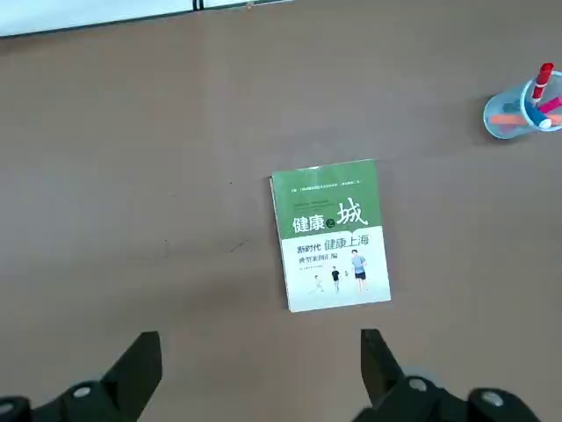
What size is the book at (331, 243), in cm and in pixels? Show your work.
True size ≈ 23.9 cm
Endpoints: (322, 166), (340, 306)
Apparent size = √((340 - 322)² + (306 - 166)²) = 141 px
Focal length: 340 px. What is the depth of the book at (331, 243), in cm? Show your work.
Depth = focal length × true size / apparent size = 340 × 23.9 / 141 = 57.6 cm
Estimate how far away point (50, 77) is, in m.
0.594
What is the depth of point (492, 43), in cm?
60.6
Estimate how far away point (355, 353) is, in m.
0.625
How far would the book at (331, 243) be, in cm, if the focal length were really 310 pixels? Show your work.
Depth = focal length × true size / apparent size = 310 × 23.9 / 141 = 52.5 cm
